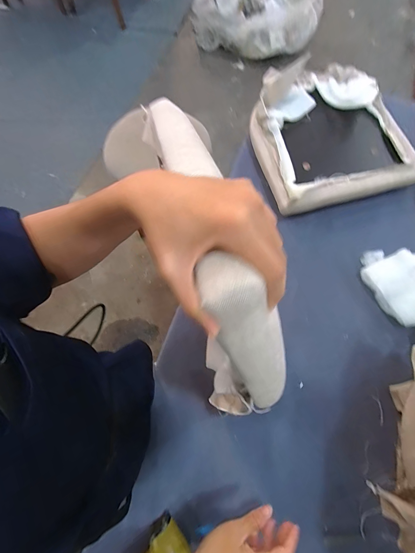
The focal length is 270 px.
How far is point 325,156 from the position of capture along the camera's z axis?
845mm

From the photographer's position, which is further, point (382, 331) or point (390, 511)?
point (382, 331)

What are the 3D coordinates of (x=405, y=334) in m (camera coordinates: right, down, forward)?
(0.505, 0.148, 0.682)

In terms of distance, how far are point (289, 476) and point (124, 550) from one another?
0.363 meters

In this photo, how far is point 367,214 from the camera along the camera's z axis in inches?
33.45

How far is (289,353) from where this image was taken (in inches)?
26.62

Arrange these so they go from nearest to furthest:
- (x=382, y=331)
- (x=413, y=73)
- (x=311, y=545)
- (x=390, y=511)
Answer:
(x=390, y=511) < (x=311, y=545) < (x=382, y=331) < (x=413, y=73)

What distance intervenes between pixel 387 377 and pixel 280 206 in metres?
0.509

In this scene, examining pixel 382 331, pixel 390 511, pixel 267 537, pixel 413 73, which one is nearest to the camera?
pixel 267 537

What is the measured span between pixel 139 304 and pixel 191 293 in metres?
1.365

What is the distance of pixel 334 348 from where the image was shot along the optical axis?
2.254ft

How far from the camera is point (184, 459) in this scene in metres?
0.599

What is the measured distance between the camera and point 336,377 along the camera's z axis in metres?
0.652

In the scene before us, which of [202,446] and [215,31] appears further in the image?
[215,31]

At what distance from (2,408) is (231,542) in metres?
0.354

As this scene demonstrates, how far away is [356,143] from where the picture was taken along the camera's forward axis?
852 mm

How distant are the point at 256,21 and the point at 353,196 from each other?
209.7cm

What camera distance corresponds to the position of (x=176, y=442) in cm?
60.4

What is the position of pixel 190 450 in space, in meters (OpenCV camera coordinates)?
(-0.038, 0.391, 0.605)

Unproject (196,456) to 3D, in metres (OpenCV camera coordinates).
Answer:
(-0.024, 0.404, 0.602)

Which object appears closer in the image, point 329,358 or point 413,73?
point 329,358

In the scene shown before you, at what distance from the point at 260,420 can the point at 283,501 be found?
0.164 meters

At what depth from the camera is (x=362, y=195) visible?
808mm
